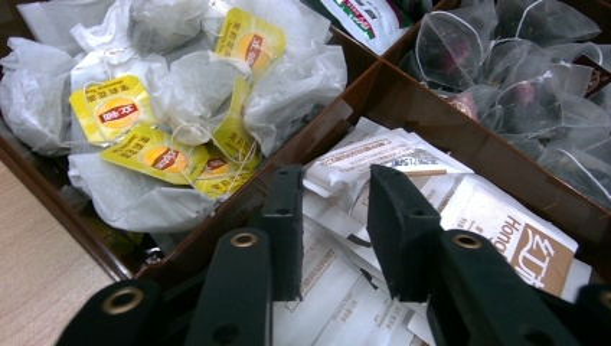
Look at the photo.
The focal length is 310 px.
Seen from the camera, of the spot at (x=166, y=69) and the spot at (x=62, y=238) the further one is the spot at (x=62, y=238).
Taking depth into account, the spot at (x=270, y=77) and the spot at (x=166, y=69) are 3.9 cm apart.
The actual distance between the spot at (x=62, y=238) and the spot at (x=518, y=265) is close to 19.0 cm.
The distance between the camera and the spot at (x=518, y=265) comes out to 11.7 cm.
The distance from the camera to the spot at (x=428, y=68) is 16.2 cm.
